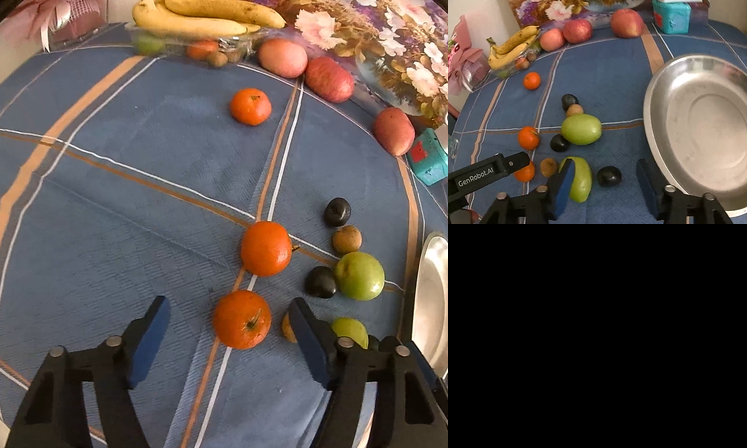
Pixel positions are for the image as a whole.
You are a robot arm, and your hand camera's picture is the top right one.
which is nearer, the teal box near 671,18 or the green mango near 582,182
the green mango
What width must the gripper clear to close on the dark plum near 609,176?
1.0 inches
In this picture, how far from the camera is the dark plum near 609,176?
5.4 inches
